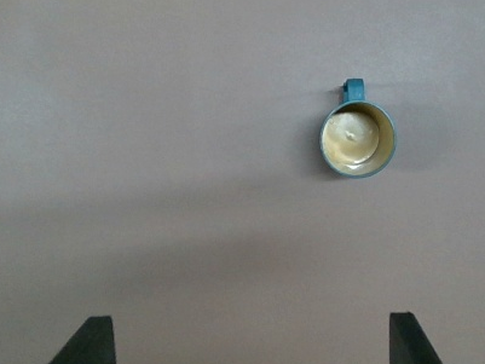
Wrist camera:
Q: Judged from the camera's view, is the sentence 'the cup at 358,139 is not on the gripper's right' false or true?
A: false
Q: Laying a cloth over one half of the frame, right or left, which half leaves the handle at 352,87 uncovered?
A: left
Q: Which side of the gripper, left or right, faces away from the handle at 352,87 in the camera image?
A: left
